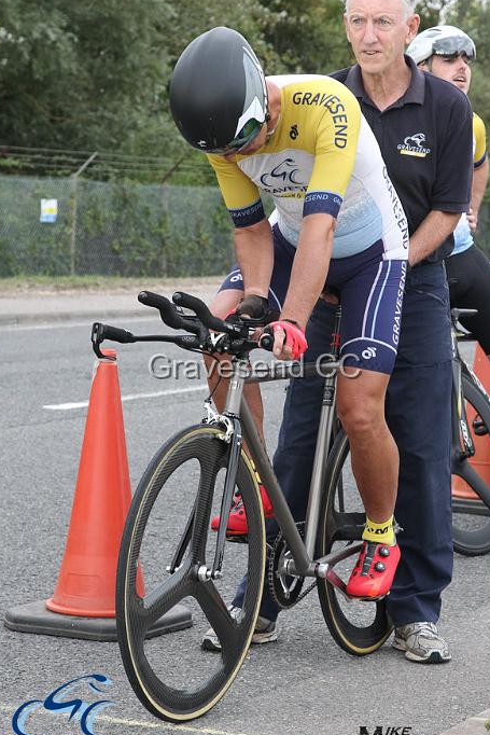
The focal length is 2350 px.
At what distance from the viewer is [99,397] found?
7.71m

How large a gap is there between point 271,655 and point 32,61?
33.2 metres

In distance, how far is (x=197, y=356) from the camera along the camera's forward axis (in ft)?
74.6

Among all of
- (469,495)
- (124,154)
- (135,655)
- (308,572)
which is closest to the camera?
(135,655)

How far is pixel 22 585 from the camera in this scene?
879cm

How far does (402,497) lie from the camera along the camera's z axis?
24.9 feet

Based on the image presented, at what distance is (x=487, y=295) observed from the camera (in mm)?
9769

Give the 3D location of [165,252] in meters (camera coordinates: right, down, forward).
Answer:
(-1.41, -2.04, 41.66)

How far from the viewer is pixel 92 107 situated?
44258mm

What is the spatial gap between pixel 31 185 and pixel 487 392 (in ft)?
89.4

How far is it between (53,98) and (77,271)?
5.72m

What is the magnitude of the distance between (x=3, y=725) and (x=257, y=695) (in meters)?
0.86

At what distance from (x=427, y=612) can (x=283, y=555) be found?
2.38ft

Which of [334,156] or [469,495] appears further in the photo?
[469,495]

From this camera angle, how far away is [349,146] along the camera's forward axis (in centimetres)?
655

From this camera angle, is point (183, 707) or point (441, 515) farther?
point (441, 515)

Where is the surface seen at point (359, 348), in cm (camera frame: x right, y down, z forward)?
(34, -6, 701)

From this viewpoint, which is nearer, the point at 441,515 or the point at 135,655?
the point at 135,655

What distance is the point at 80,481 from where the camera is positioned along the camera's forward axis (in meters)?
7.79

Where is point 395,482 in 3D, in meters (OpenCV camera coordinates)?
(0.47, 0.35, 7.25)

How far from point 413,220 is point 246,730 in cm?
216

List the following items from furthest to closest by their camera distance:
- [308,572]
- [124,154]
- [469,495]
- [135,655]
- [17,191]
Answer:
[124,154] > [17,191] > [469,495] > [308,572] > [135,655]

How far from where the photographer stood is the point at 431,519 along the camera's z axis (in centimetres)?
756
